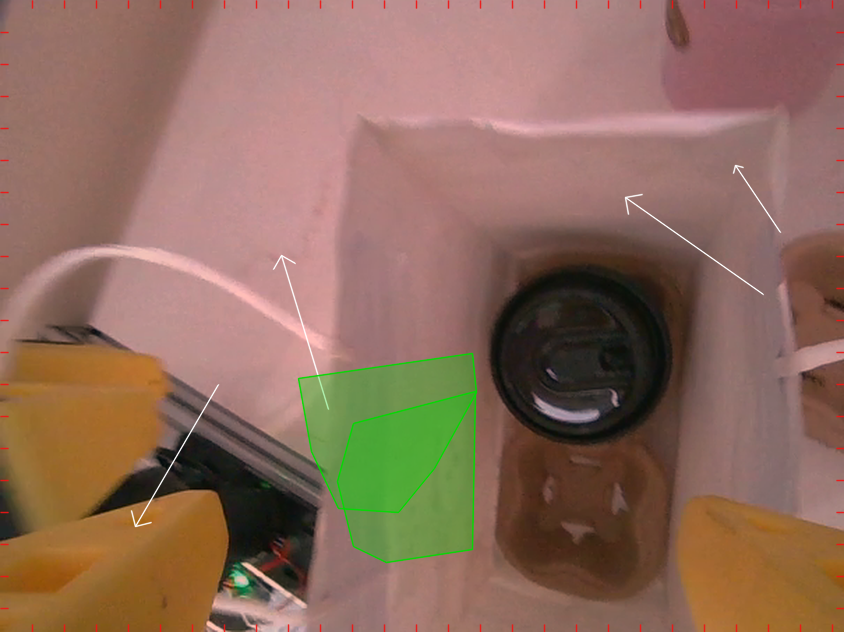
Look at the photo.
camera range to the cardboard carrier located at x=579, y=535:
37 centimeters
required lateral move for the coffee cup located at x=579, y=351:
right
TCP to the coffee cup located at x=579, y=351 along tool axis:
16 centimeters
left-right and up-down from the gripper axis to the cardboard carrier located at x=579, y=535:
9 centimeters to the right; 22 centimeters down
